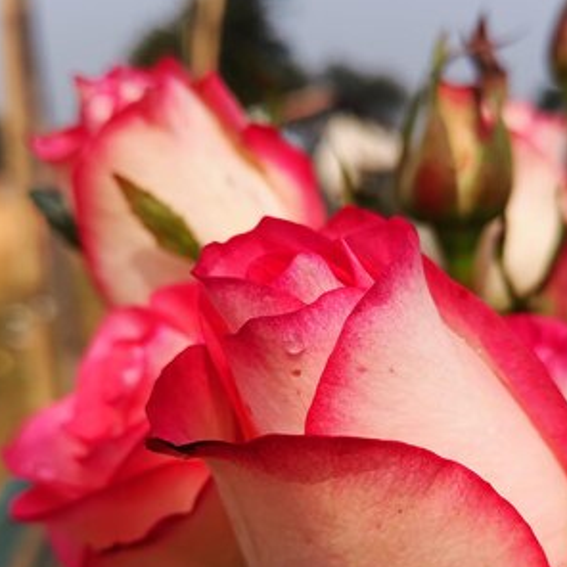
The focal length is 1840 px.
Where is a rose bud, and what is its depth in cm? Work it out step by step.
Position in the image: (458, 144)
Opposite edges: (445, 223), (479, 23)
Span in the image = √((479 - 445)² + (223 - 23)²) = 203 px
Real span ≈ 3.4 cm
Distance from the camera = focal length × real span / span in the image = 1840 × 3.4 / 203 = 30.8 cm
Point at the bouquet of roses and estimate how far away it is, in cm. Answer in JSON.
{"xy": [458, 466], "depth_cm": 23.4}
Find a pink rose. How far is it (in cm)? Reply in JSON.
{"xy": [374, 449], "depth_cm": 22.8}
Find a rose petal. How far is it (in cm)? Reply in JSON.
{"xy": [380, 556], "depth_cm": 24.0}
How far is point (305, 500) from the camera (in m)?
0.234
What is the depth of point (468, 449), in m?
0.244
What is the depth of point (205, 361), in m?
0.249
